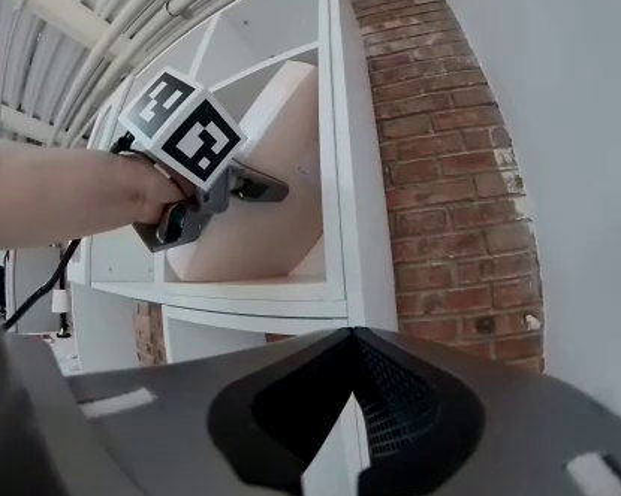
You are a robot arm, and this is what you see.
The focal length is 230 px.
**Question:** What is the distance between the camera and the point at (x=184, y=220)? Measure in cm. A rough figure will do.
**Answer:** 24 centimeters

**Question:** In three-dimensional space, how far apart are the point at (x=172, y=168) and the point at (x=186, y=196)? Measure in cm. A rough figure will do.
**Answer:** 5 centimeters

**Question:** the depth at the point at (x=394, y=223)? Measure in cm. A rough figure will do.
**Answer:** 47 centimeters

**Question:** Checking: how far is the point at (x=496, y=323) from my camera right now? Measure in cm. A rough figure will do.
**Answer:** 36 centimeters

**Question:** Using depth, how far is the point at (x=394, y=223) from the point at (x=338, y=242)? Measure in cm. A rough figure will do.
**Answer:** 31 centimeters

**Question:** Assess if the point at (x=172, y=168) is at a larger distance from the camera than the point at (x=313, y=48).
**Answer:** no

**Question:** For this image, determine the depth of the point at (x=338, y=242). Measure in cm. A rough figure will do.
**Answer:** 20 centimeters

